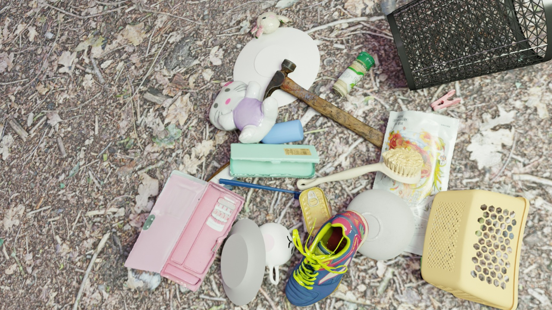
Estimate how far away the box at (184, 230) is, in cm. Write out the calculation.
Opposite edges: (211, 181), (161, 276)
Physical size parallel to the image plane: about 22.7 cm
Size in the image = sqrt((211 - 161)^2 + (276 - 181)^2) = 107 px
Focal length: about 400 px
Depth = focal length * physical size / size in the image = 400 * 22.7 / 107 = 84.9 cm
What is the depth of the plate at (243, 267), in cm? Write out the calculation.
Opposite edges: (246, 218), (240, 305)
Physical size parallel to the image plane: about 18.0 cm
Size in the image = sqrt((246 - 240)^2 + (305 - 218)^2) = 87 px
Depth = focal length * physical size / size in the image = 400 * 18.0 / 87 = 82.8 cm
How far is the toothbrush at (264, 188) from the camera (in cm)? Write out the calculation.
Opposite edges: (219, 180), (299, 195)
Physical size parallel to the image plane: about 17.6 cm
Size in the image = sqrt((299 - 219)^2 + (195 - 180)^2) = 81 px
Depth = focal length * physical size / size in the image = 400 * 17.6 / 81 = 86.9 cm
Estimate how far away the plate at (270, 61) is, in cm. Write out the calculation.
Opposite edges: (246, 43), (313, 82)
Physical size parallel to the image plane: about 19.2 cm
Size in the image = sqrt((313 - 246)^2 + (82 - 43)^2) = 78 px
Depth = focal length * physical size / size in the image = 400 * 19.2 / 78 = 98.5 cm
